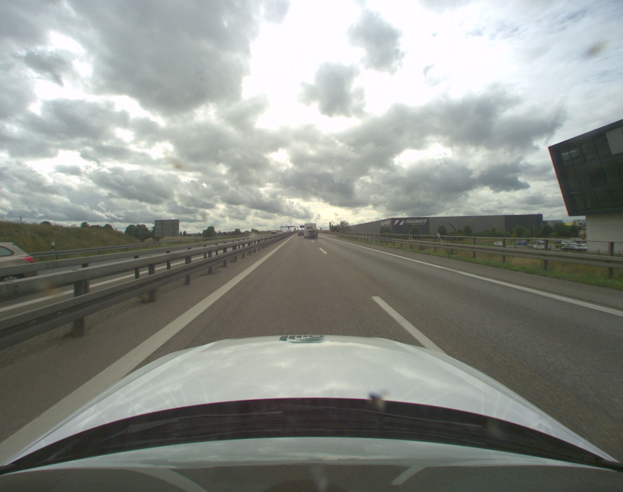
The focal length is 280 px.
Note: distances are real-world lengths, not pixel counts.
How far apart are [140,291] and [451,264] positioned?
37.7 feet

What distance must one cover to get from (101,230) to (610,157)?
307 ft

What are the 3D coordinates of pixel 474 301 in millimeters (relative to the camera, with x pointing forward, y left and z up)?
(5964, -3375, -1124)

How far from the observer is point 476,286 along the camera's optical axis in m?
7.54

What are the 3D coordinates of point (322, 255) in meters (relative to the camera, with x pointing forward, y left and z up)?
(16.59, -0.62, -0.54)

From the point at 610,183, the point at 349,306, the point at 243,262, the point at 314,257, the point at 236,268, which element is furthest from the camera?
the point at 610,183

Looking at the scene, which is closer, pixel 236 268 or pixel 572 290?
pixel 572 290

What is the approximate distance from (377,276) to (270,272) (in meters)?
3.73

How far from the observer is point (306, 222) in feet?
169

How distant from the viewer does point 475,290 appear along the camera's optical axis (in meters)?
7.06

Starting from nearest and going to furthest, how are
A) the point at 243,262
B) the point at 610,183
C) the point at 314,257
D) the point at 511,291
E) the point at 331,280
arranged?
the point at 511,291, the point at 331,280, the point at 243,262, the point at 314,257, the point at 610,183

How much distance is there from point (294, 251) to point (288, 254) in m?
1.89

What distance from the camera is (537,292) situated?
6.76m

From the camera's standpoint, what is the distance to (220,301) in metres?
6.03

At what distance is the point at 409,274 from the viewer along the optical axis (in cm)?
956

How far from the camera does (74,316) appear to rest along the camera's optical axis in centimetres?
359

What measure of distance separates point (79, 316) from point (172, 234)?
45305 millimetres

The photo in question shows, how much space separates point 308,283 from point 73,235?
148 ft

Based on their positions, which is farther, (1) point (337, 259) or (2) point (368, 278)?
(1) point (337, 259)

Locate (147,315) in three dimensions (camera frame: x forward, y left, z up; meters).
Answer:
(5.04, 3.06, -1.26)

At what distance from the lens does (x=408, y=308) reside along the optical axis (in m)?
5.44

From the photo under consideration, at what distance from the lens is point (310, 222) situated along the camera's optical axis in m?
51.7
